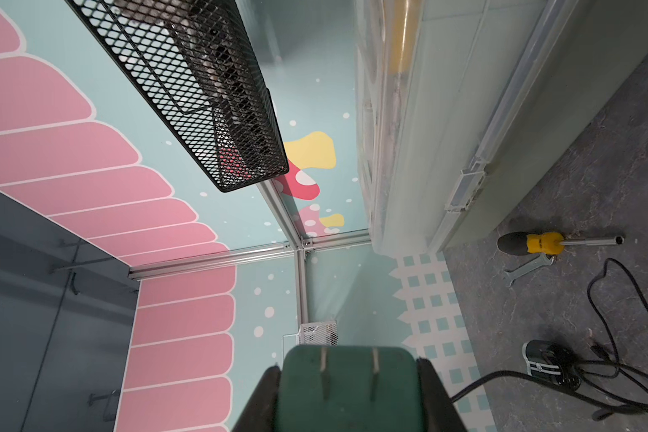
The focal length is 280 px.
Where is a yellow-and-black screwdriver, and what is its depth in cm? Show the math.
Location: (520, 242)
Edges: (497, 243), (621, 243)
Apparent size = 621 − 497 = 124 px
Physical size ≈ 16.1 cm
Distance = focal length × physical size / apparent size = 280 × 16.1 / 124 = 36.4 cm
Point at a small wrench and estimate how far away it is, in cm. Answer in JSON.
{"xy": [542, 260], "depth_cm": 38.5}
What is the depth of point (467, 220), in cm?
41.8
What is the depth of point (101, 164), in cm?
54.1
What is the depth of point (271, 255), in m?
0.891
